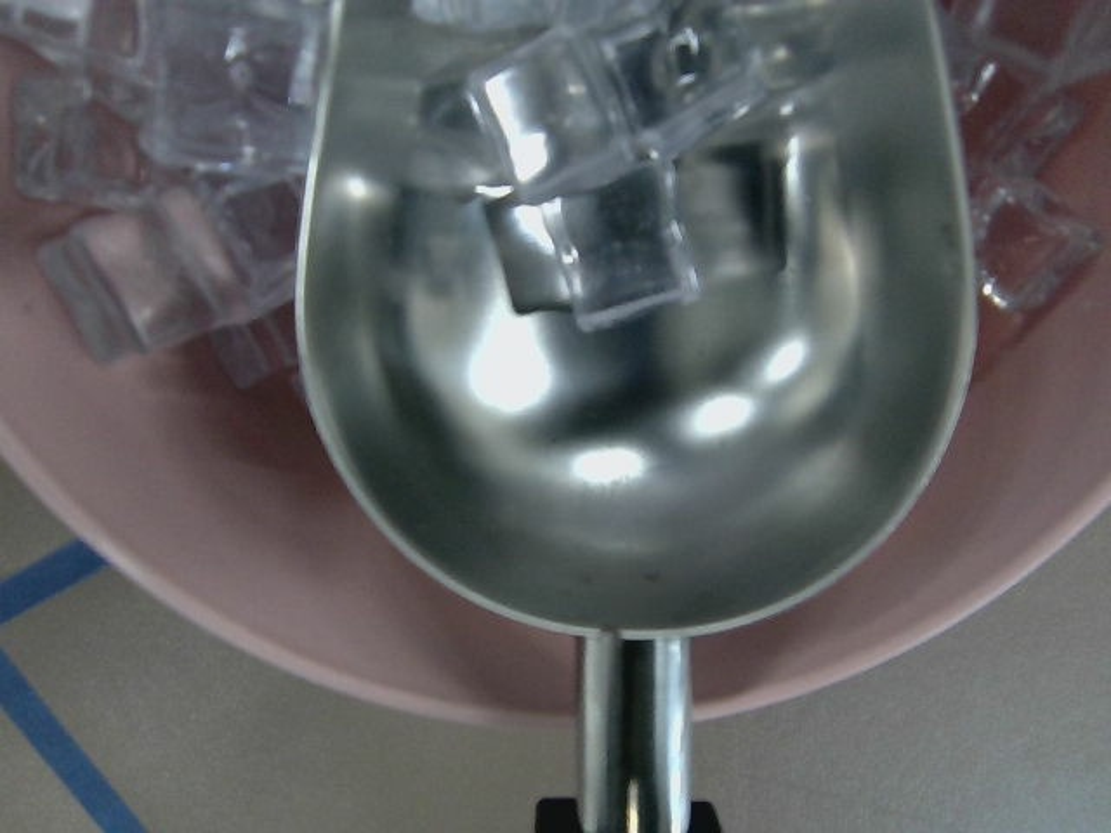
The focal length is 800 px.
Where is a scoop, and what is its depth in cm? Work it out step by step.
Location: (646, 485)
Edge pixels: (315, 416), (955, 416)
Size in pixels = 955 − 315 = 640 px
Actual size ≈ 9.1 cm
Depth = focal length × actual size / size in pixels = 800 × 9.1 / 640 = 11.4 cm
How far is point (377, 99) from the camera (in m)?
0.119
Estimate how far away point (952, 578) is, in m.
0.135
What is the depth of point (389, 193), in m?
0.123
